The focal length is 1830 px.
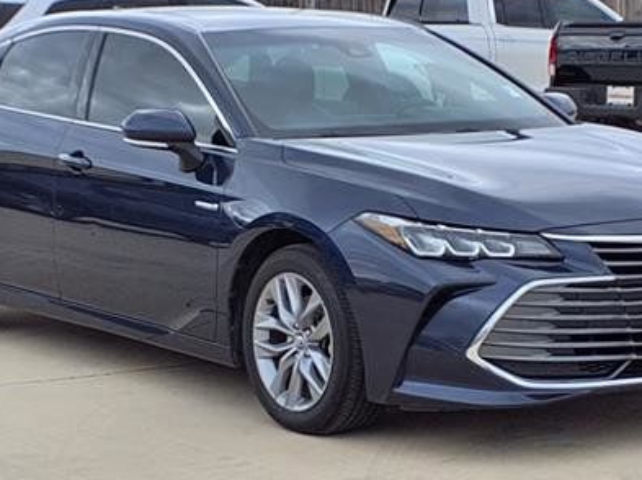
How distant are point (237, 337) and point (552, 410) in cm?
128

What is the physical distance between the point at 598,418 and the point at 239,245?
1.55 m

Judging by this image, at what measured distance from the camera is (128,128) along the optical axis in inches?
294

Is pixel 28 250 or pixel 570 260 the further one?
pixel 28 250

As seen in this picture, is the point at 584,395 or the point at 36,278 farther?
the point at 36,278

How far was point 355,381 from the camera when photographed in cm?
666

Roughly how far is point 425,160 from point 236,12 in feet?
6.31

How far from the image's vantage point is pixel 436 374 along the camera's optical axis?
254 inches

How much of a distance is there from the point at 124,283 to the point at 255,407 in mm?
840

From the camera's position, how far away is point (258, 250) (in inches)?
281

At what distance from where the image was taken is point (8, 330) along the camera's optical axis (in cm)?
918

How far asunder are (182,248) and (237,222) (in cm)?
39

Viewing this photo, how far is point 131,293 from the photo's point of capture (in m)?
7.76

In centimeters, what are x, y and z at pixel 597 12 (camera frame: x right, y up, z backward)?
(314, 259, -2076)

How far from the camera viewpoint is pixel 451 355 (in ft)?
21.0

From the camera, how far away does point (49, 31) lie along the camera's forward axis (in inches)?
345

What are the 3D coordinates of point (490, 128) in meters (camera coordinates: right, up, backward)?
(0.72, 0.48, -7.77)

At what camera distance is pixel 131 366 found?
8.27 meters

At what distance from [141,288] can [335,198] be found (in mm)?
1278

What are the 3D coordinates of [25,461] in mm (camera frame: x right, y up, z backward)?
(-1077, -806, -6676)
